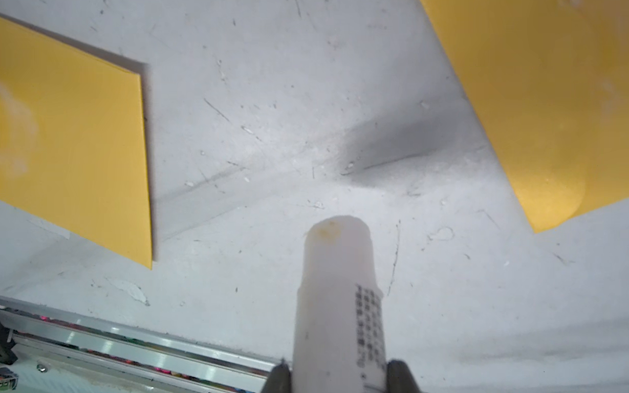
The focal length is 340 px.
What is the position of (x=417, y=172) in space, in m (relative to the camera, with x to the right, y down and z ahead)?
(0.041, -0.009, 0.133)

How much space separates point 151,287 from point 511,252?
204mm

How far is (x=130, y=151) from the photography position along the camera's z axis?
0.169 metres

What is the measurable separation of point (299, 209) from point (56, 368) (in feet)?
1.020

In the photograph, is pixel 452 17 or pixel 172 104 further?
pixel 172 104

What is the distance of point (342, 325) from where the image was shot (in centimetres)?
8.3

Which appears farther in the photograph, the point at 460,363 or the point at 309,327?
the point at 460,363

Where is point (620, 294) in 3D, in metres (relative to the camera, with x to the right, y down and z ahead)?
(0.125, 0.037, 0.134)

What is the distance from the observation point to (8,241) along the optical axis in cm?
24.4

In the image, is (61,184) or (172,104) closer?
(172,104)

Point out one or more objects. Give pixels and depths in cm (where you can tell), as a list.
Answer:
- glue stick [328,290]
- envelope [73,124]: 17.1 cm

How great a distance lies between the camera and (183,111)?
0.150 metres

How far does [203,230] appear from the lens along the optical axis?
184 mm

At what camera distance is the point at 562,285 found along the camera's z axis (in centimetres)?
14.0

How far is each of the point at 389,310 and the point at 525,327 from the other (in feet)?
0.208

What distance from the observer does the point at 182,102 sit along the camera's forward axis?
148 millimetres

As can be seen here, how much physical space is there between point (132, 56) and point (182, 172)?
0.165 feet

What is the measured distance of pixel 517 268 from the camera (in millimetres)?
142
